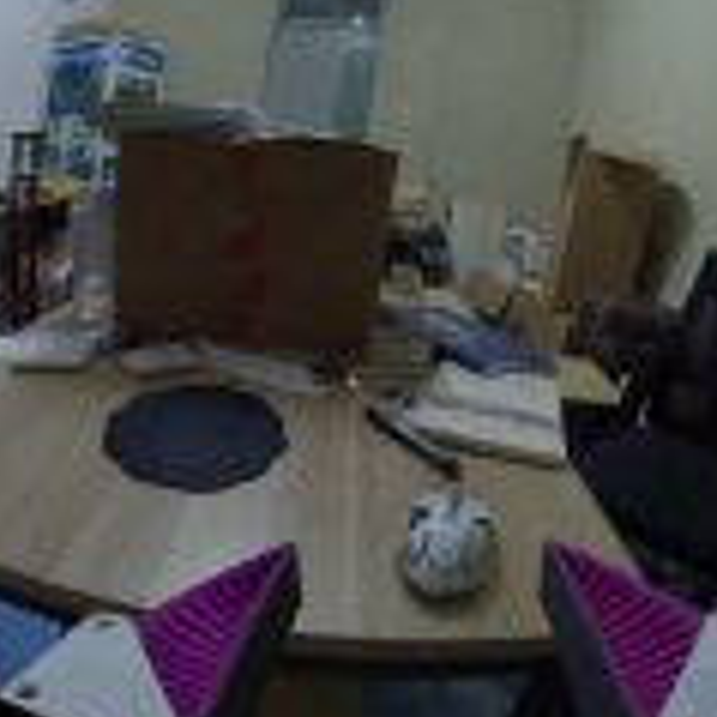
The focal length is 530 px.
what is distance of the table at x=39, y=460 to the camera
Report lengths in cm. Approximately 43.9 cm
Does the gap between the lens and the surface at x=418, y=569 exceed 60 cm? No
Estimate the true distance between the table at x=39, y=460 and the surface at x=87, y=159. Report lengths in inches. Approximately 132.3 in
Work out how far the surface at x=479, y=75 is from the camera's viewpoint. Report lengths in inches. Approximately 136.0 in
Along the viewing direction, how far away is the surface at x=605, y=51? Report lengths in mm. Approximately 2849 mm
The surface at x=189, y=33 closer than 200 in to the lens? Yes
